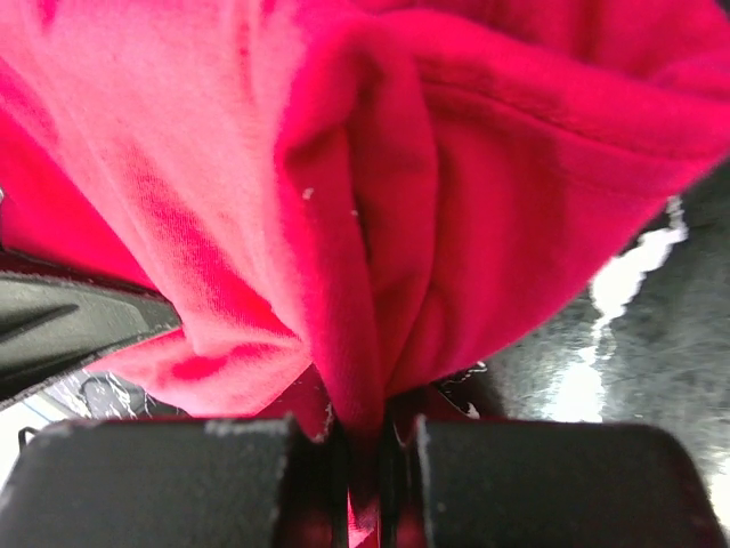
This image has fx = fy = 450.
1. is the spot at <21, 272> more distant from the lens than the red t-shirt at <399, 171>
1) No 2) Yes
2
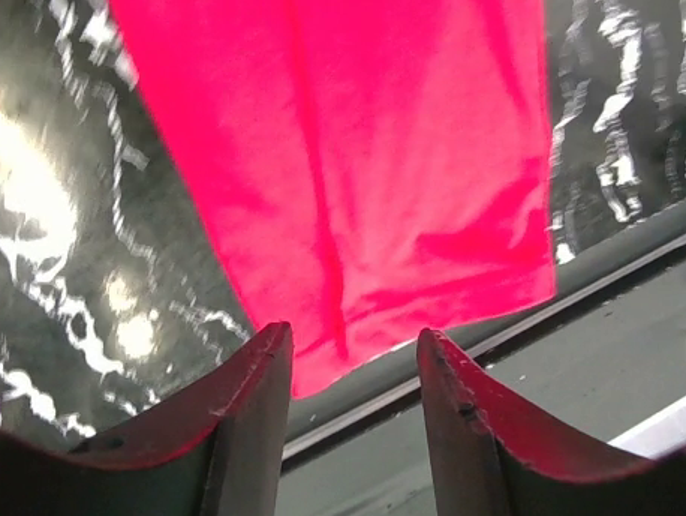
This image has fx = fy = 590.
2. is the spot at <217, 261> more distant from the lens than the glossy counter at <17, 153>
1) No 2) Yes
2
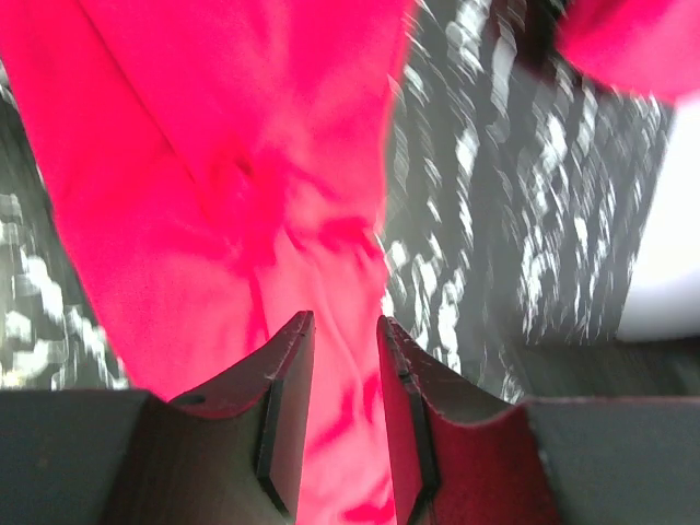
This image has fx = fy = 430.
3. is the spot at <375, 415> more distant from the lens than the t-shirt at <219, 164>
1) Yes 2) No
1
